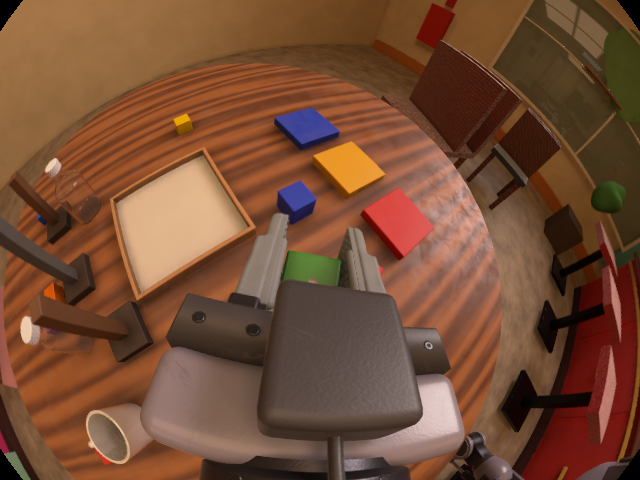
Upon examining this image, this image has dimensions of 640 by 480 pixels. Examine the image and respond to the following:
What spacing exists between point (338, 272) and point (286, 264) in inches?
1.23

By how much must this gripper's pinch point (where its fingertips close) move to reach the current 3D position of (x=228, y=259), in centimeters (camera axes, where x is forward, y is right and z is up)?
(16.0, -13.0, -3.0)

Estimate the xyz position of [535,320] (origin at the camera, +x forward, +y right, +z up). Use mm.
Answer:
(1319, 1922, -718)

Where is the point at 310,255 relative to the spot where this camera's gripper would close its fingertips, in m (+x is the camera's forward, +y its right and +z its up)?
(-0.019, -0.002, -0.011)

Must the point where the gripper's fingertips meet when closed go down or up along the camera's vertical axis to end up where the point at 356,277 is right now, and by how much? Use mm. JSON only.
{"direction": "down", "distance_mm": 20}

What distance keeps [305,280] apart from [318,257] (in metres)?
0.02

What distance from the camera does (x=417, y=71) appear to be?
2.93 m

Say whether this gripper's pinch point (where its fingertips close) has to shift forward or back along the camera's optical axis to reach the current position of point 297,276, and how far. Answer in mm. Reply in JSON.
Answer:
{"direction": "back", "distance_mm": 26}

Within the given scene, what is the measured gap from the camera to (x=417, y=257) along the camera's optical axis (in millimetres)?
384

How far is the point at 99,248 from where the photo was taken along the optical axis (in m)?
0.27

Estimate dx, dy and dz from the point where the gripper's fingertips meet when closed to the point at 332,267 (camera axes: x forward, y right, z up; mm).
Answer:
(-21, 11, -18)

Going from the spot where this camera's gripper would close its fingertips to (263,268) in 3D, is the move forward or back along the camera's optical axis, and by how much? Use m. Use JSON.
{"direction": "back", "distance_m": 0.058}

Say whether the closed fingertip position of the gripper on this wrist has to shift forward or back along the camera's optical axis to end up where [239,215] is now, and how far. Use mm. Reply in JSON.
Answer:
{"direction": "forward", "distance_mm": 185}

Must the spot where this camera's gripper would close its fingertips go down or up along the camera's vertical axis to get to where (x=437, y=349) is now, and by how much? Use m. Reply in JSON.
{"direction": "down", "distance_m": 0.042}

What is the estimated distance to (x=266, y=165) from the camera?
0.41 meters

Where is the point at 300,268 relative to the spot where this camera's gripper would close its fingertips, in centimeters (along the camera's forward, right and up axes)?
(-2.4, -0.8, -1.8)

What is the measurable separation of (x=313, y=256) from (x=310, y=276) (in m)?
0.01

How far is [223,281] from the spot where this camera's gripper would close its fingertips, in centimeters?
20.5

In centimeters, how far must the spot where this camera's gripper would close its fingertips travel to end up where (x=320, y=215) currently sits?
22.6

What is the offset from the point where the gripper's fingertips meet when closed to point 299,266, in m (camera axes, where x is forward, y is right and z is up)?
(-0.023, -0.008, -0.017)
